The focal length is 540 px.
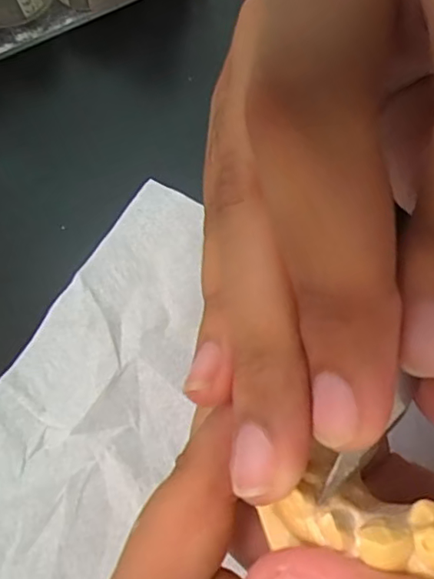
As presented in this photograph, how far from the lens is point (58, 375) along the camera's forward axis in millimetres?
161

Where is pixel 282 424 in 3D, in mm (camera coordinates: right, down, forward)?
(10, 20, 82)

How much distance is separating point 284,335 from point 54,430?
97 mm

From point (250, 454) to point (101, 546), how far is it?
0.085 meters

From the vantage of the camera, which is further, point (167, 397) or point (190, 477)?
point (167, 397)

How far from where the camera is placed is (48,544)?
144 mm

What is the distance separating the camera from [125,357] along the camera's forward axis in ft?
0.537

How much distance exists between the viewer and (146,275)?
0.178m

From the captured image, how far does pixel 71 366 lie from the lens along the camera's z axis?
0.162 meters

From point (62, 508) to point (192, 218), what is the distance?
9.9 cm

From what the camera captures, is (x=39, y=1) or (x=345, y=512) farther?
(x=39, y=1)

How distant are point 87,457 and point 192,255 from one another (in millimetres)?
71

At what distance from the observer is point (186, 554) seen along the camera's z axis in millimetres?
92

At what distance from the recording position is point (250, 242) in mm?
86

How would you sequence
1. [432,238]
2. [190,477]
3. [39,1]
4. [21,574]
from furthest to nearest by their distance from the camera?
[39,1], [21,574], [190,477], [432,238]

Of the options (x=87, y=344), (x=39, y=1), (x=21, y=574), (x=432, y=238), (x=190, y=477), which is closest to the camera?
(x=432, y=238)

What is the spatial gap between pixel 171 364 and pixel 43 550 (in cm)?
6.1

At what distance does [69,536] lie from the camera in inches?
5.71

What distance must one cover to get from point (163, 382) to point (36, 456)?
42 mm

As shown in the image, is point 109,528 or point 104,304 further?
point 104,304

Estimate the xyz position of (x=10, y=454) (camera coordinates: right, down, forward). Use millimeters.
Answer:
(-59, 47, 152)

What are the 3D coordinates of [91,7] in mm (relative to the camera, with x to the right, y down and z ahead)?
(-52, -116, 213)

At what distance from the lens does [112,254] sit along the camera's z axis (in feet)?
0.584
